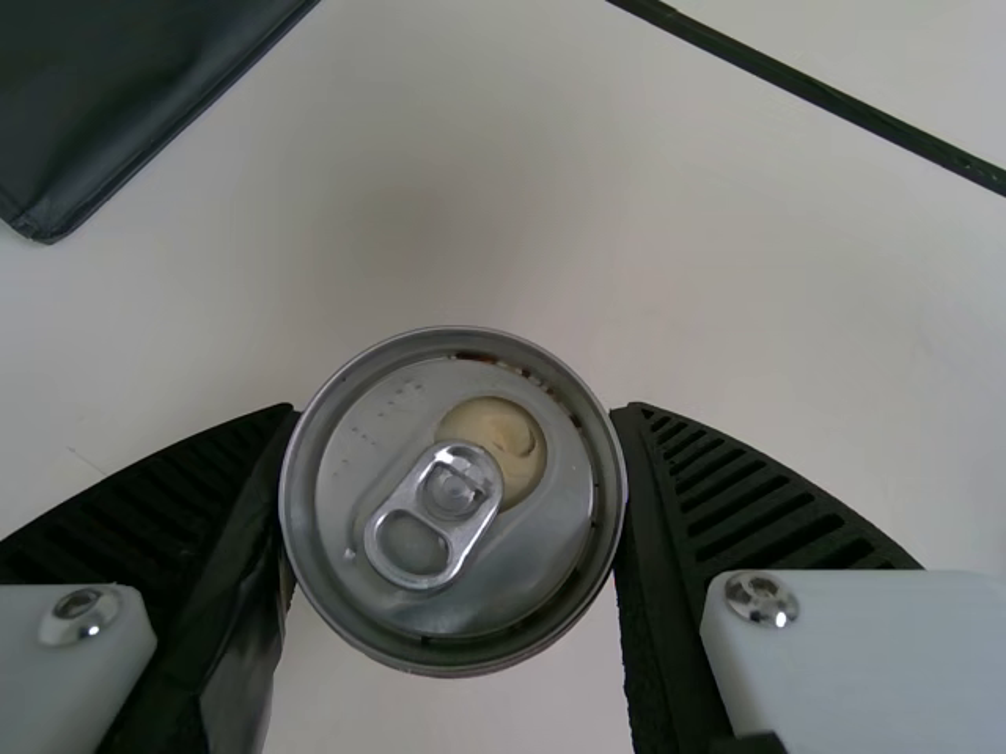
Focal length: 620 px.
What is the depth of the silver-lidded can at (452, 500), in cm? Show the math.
Actual span ≈ 5.7 cm
Opposite edges: (452, 329), (452, 676)
Span in pixels = 676 − 329 = 347 px
Distance from the camera = focal length × actual span ÷ span in pixels = 620 × 5.7 ÷ 347 = 10.2 cm
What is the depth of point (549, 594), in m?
0.10
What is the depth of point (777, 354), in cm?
27.1
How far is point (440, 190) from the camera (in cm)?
28.6
